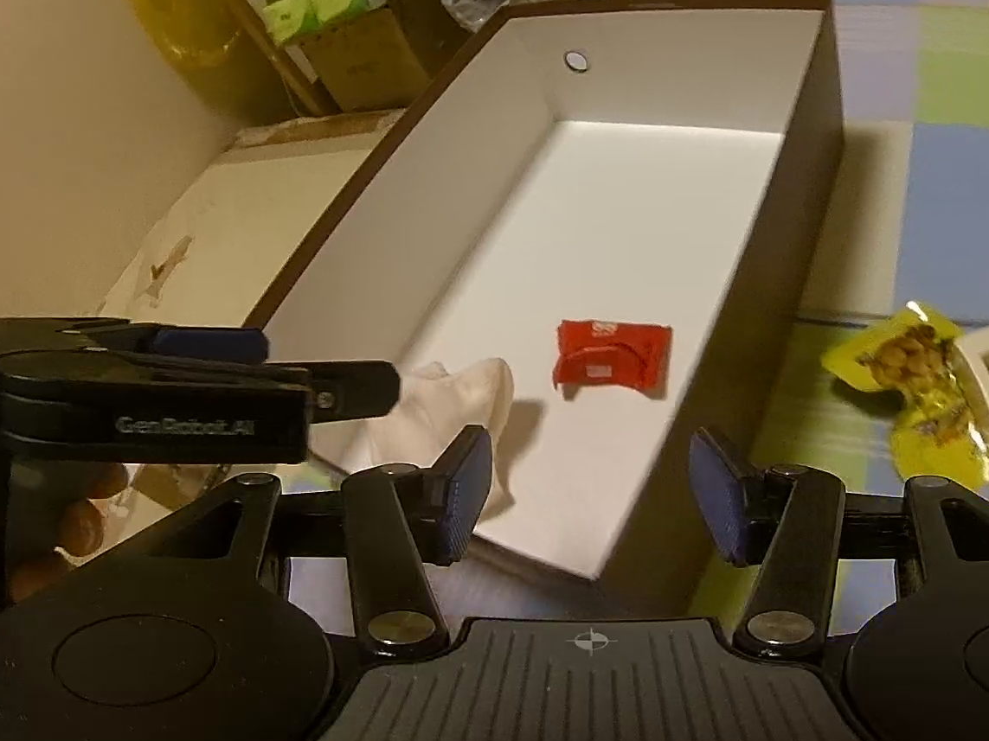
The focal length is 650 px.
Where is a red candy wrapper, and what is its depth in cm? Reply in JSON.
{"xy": [599, 353], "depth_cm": 34.8}
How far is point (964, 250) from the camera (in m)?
0.334
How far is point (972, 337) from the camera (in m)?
0.265
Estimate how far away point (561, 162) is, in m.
0.494
